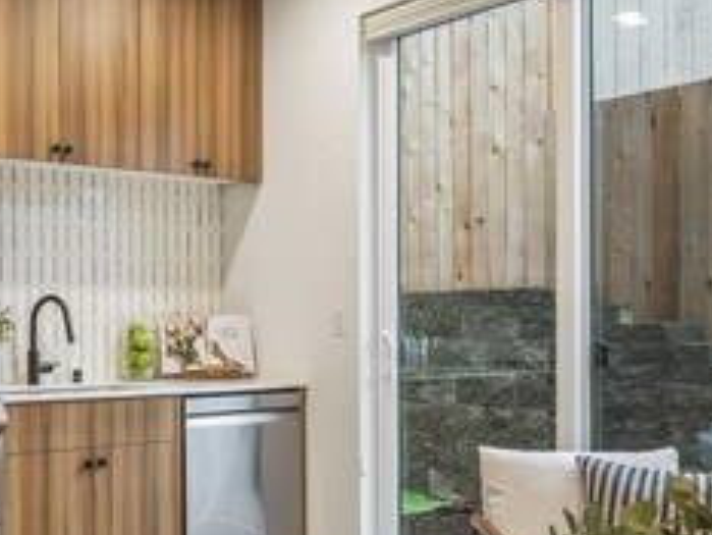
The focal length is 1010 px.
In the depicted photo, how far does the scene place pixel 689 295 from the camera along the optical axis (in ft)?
11.1

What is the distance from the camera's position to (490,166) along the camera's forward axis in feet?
13.1

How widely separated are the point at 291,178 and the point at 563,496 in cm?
208

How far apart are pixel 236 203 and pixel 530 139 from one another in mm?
1615

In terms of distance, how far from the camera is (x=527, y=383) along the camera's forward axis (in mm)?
3811

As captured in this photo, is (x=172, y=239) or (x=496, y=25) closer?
(x=496, y=25)

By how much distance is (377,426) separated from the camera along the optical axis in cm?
430

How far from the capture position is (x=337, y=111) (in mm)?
4388

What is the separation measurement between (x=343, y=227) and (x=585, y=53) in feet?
3.93

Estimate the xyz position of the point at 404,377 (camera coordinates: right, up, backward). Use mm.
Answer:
(189, -464, -4300)

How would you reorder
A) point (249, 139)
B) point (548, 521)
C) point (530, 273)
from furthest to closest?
point (249, 139) → point (530, 273) → point (548, 521)

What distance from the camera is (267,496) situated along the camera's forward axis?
436 centimetres

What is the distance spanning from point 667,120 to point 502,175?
2.19 feet

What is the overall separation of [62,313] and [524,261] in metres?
1.98

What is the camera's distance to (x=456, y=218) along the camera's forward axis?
4.12 metres

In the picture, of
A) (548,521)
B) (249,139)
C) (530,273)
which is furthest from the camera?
(249,139)

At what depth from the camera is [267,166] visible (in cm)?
473

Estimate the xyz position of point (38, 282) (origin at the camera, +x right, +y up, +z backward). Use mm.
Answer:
(-1402, -67, -4292)

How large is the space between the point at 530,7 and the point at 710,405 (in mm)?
1543

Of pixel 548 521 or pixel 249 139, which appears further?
pixel 249 139

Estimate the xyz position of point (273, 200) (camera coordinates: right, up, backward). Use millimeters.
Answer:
(-396, 310, -4700)

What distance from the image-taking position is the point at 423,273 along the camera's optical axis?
4.25 metres
